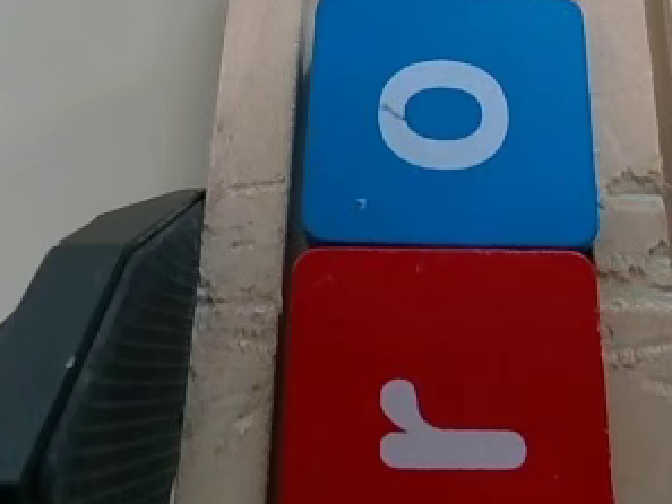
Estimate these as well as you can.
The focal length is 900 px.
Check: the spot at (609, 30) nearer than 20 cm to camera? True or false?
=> true
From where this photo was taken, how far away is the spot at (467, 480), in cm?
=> around 8.3 cm
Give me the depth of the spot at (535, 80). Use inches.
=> around 3.7 in
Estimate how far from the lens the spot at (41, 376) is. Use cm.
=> around 6.7 cm
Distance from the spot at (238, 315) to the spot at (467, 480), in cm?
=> around 3.0 cm
